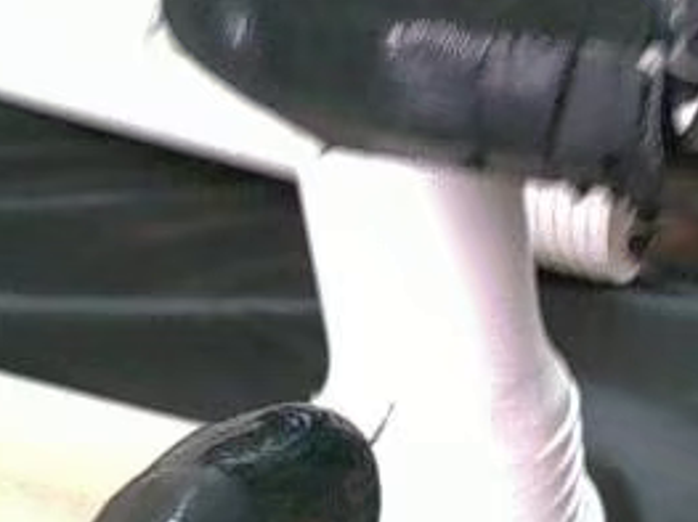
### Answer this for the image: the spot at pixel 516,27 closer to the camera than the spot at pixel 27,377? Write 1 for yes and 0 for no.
1

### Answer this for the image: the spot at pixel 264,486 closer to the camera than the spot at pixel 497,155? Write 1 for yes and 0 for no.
1

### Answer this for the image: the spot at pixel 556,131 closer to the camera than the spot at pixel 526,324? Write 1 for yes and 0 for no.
1

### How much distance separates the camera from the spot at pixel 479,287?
0.183 m.

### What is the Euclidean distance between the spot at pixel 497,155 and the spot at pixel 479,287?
0.041 m.

